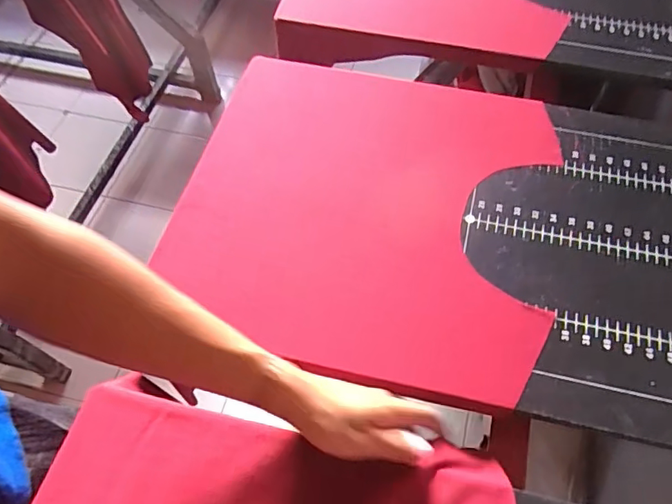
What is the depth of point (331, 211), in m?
0.562
